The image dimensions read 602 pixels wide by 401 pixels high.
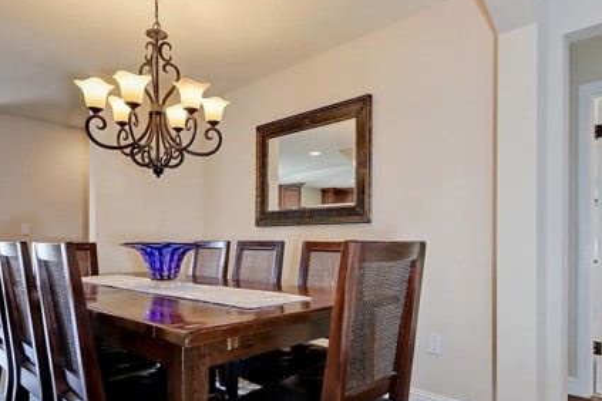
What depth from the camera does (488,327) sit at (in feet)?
7.08

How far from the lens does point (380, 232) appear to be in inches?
104

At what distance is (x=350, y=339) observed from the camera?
1.13 metres

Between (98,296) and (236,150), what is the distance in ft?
7.45

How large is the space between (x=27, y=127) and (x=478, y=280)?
15.4ft

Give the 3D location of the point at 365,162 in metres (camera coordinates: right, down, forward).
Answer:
(0.42, -0.24, 2.75)

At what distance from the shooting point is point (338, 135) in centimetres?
298

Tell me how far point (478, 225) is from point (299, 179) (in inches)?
56.5

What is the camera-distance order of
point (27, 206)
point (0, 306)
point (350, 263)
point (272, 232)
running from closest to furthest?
point (350, 263), point (0, 306), point (272, 232), point (27, 206)

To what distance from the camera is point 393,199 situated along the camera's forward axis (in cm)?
261

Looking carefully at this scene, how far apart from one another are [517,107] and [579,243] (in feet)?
4.34

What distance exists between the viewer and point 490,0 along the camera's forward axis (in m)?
1.99

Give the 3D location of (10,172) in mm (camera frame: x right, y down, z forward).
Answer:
(-3059, -276, 4315)

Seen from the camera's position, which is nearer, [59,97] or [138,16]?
[138,16]

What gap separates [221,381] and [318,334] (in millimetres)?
1097

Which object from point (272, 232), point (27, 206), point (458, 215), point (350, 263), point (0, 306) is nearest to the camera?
point (350, 263)

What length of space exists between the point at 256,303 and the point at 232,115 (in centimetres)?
272

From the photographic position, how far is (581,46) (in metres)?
2.79

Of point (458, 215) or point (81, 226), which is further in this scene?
point (81, 226)

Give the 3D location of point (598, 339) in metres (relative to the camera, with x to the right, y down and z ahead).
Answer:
(1.99, 0.94, 2.70)

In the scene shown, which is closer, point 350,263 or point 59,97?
point 350,263

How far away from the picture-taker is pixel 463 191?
7.57 feet

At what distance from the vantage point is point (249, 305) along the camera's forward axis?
4.84ft
